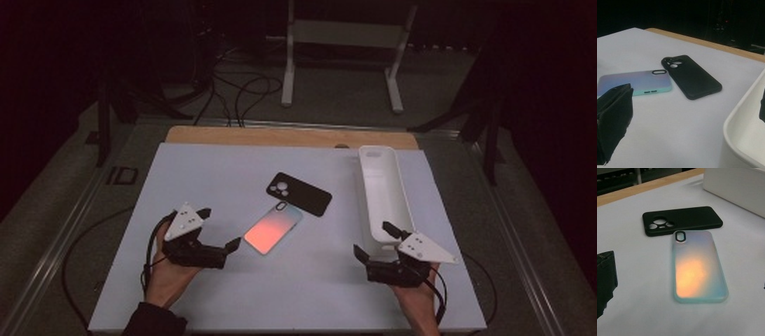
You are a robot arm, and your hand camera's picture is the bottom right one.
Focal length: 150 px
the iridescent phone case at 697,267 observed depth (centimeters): 24.4
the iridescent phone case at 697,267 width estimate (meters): 0.077
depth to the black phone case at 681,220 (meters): 0.318
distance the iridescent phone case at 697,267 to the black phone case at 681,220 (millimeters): 118
